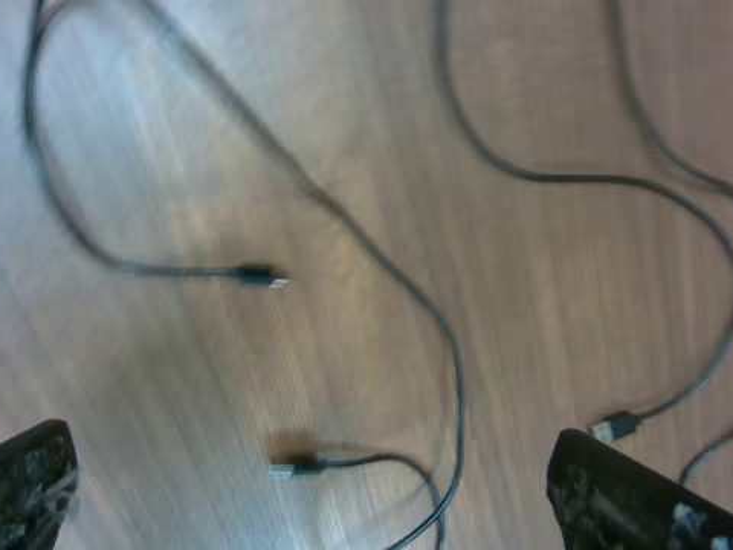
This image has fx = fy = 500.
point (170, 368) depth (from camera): 240 millimeters
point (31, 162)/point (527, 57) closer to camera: point (31, 162)
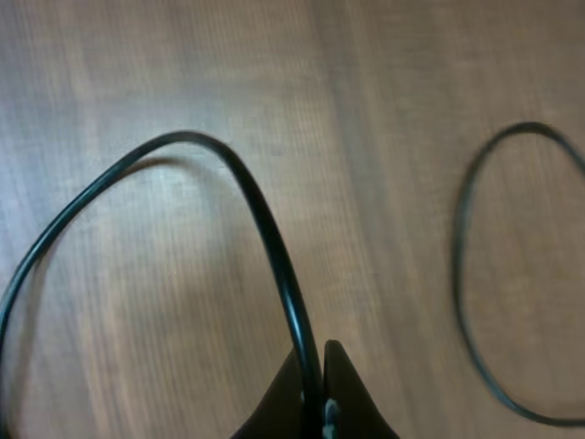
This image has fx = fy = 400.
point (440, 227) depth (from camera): 172 millimeters
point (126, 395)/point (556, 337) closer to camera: point (126, 395)
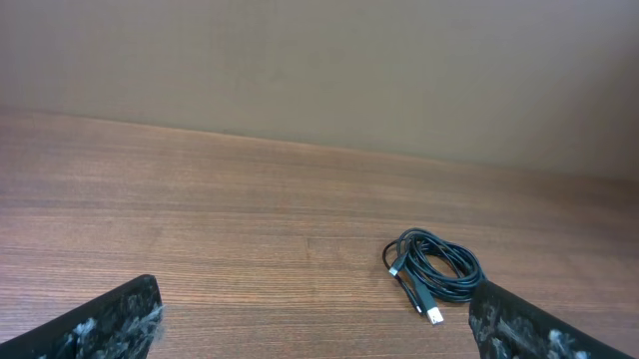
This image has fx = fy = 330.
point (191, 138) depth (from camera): 560 millimeters
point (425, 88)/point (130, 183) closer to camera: point (130, 183)
